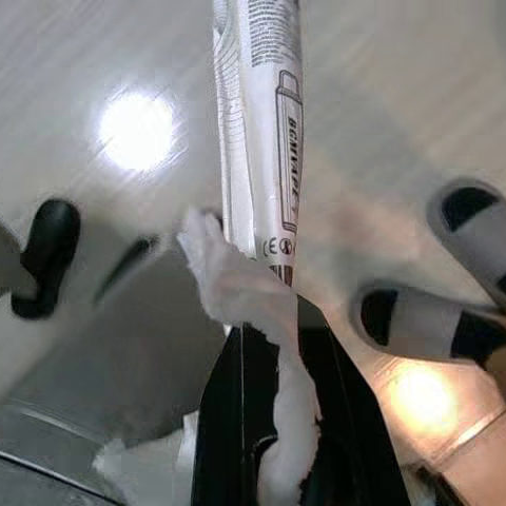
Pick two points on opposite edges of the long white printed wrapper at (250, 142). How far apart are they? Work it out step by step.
Real size: about 2.5 cm
Edges: (221, 143), (301, 141)
Size in the image = sqrt((301 - 221)^2 + (143 - 141)^2) = 80 px
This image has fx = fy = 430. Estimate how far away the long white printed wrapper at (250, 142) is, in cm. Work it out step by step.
Depth = focal length * real size / size in the image = 430 * 2.5 / 80 = 13.4 cm
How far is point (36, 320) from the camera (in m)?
0.684
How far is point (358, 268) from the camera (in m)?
0.616
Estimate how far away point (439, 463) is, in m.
0.655
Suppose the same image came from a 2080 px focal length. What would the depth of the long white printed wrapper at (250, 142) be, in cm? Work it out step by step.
Depth = focal length * real size / size in the image = 2080 * 2.5 / 80 = 65.0 cm
